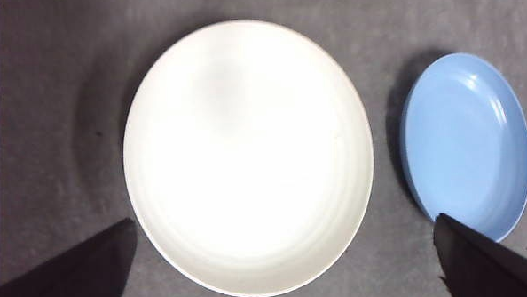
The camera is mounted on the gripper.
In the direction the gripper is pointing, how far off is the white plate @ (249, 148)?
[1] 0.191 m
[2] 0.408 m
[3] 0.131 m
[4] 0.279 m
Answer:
[1]
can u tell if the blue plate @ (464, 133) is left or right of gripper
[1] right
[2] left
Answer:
[1]
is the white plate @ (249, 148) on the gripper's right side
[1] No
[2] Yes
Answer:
[1]
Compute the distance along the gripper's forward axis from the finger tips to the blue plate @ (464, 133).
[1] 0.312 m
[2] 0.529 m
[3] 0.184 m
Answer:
[1]
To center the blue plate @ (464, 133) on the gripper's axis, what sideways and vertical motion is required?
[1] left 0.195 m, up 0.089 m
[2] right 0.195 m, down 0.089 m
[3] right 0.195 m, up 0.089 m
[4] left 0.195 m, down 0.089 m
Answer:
[2]
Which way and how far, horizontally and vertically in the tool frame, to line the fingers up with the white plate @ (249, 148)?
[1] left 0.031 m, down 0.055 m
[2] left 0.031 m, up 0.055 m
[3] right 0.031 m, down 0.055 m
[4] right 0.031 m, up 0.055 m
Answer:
[1]
